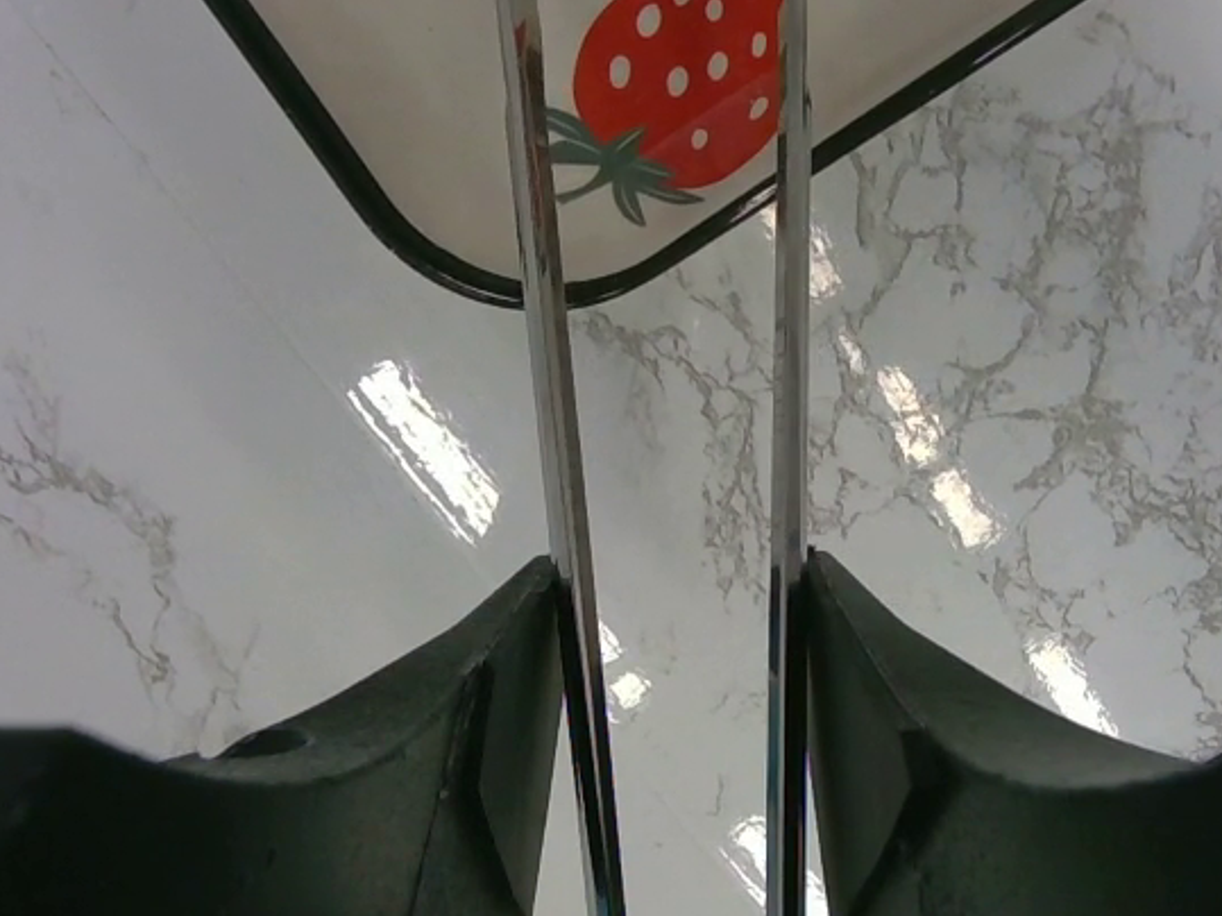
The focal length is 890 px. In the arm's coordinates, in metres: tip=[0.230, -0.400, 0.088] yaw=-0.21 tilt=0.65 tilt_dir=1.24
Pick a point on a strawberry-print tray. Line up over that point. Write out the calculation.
Strawberry-print tray: at (361, 19)
Spot straight below the gripper: (655, 470)
Gap right in the image ~ -0.061 m
Gap up in the image ~ 0.102 m
Image right, in the arm's axes = (cos(yaw), sin(yaw)) = (cos(-0.21), sin(-0.21)) = (0.978, -0.208)
Image up, in the arm's axes = (-sin(yaw), cos(yaw)) = (0.208, 0.978)
Move = gap right * image right + gap up * image up = -0.061 * (0.978, -0.208) + 0.102 * (0.208, 0.978) = (-0.038, 0.112) m
Goal = tip + move = (0.230, -0.400) + (-0.038, 0.112) = (0.192, -0.288) m
Distance to move = sqrt((-0.038)**2 + 0.112**2) = 0.118 m
Lined up already (within 0.02 m)? 0.118 >= 0.02, so no
